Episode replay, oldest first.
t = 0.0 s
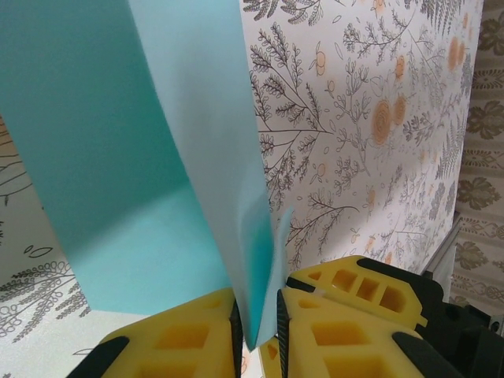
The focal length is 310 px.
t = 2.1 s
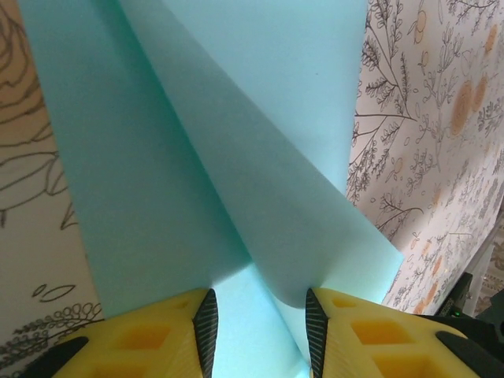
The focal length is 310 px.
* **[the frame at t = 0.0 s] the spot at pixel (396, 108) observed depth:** 282 mm
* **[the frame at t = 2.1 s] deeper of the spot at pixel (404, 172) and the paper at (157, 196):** the spot at pixel (404, 172)
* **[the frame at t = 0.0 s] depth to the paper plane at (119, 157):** 107 mm
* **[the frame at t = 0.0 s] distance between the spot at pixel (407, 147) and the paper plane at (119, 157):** 303 mm
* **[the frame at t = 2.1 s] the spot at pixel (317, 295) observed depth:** 82 mm
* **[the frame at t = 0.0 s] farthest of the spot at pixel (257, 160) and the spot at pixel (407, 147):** the spot at pixel (407, 147)
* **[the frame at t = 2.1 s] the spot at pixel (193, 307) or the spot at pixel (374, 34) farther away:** the spot at pixel (374, 34)
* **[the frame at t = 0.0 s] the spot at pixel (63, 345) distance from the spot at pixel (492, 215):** 703 mm
